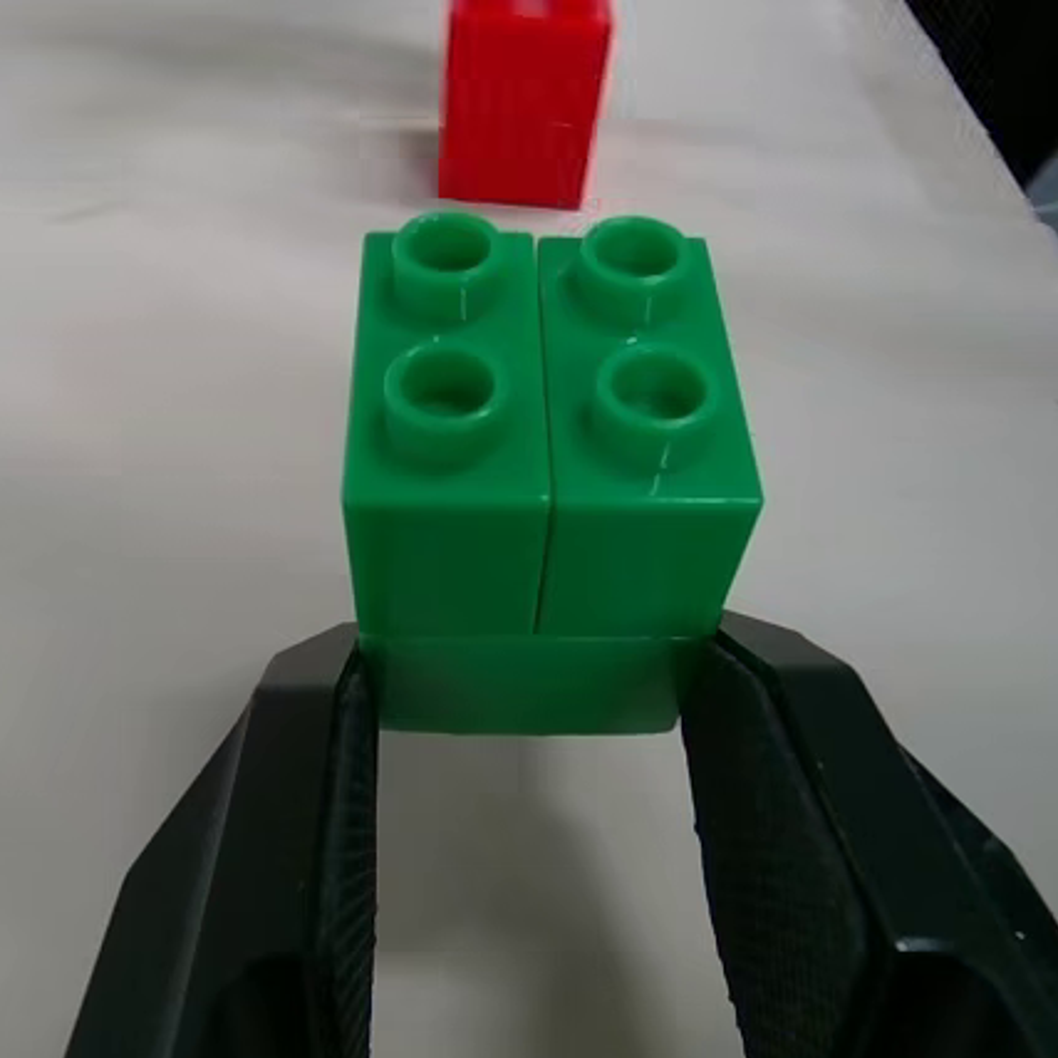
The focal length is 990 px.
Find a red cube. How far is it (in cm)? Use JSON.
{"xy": [526, 97], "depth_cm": 18.6}
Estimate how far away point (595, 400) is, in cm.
7.9
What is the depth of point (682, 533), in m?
0.079
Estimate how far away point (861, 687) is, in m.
0.077
